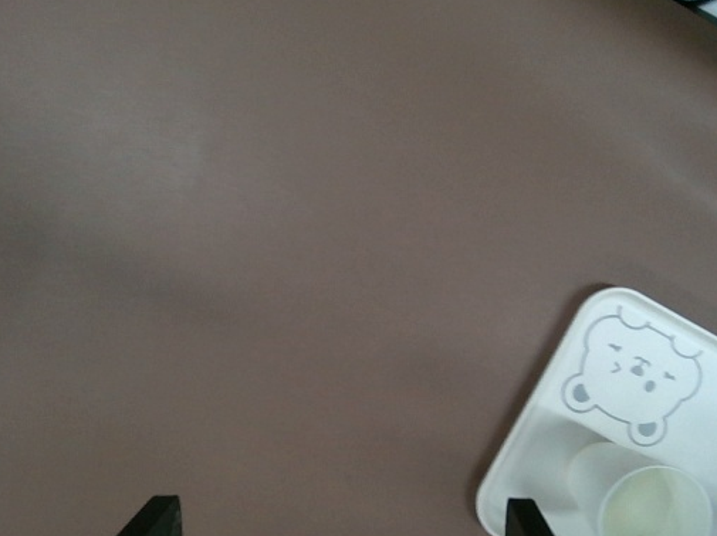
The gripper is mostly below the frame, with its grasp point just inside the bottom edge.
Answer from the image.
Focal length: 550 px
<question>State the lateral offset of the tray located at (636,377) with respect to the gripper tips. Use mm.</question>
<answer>Right: 214 millimetres</answer>
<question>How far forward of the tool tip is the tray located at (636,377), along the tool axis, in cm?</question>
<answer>26.9 centimetres</answer>
